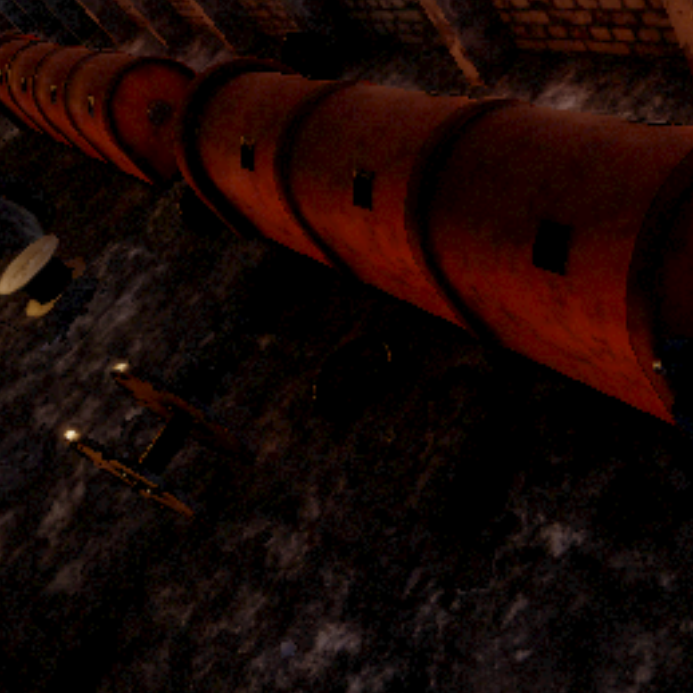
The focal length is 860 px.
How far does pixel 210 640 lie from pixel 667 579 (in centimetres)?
493

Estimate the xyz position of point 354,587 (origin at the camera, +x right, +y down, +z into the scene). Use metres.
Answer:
(0.13, 2.41, 8.49)

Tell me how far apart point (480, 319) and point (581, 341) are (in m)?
1.86

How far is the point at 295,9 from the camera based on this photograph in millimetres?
15926

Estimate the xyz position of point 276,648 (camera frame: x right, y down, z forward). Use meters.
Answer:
(-0.64, 3.01, 8.55)

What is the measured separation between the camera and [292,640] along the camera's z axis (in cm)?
850

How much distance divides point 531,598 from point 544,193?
3453mm

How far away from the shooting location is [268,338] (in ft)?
40.4

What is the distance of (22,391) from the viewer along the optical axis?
16.1 metres

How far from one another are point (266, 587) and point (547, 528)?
10.7 feet

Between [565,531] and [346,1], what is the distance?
11.9 m

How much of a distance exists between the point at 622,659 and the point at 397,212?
15.8 feet

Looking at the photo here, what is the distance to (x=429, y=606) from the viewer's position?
25.6ft

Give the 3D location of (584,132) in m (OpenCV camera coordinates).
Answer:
(2.07, -1.82, 7.17)

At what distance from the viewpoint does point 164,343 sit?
552 inches

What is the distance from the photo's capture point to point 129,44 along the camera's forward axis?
26865mm

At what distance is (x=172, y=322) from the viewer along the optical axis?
14425 mm

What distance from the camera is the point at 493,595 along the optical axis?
7.45 metres
